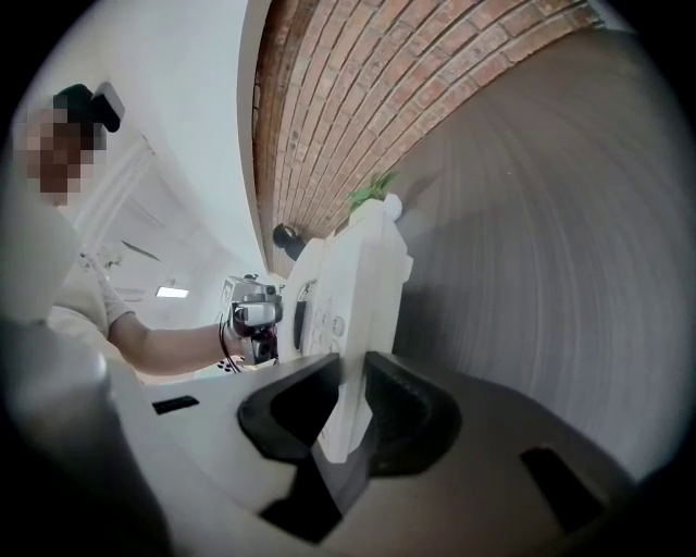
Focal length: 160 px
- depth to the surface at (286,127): 572 mm
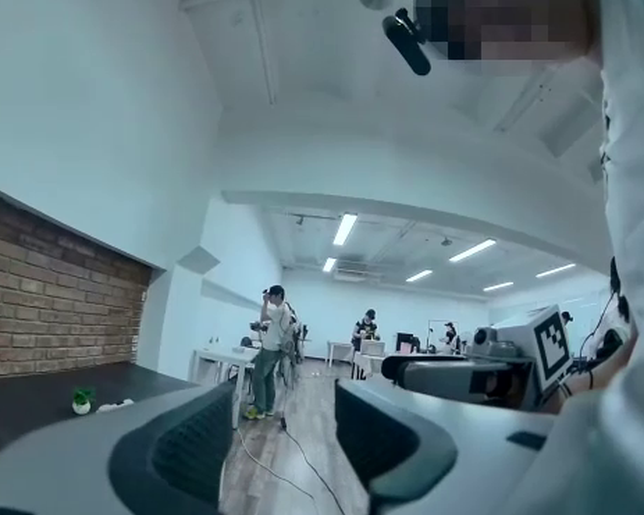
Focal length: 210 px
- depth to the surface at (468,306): 4963 mm
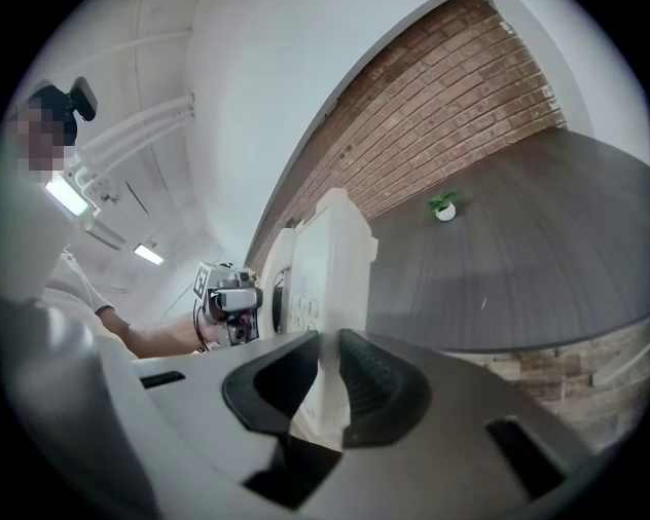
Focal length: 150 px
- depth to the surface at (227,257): 4041 mm
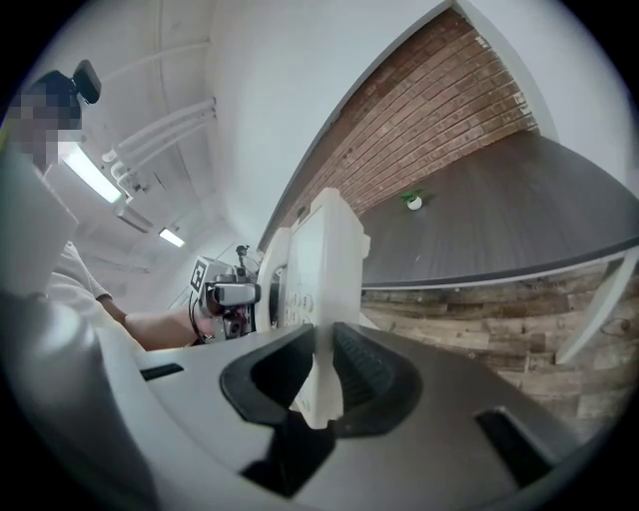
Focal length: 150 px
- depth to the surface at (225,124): 1231 mm
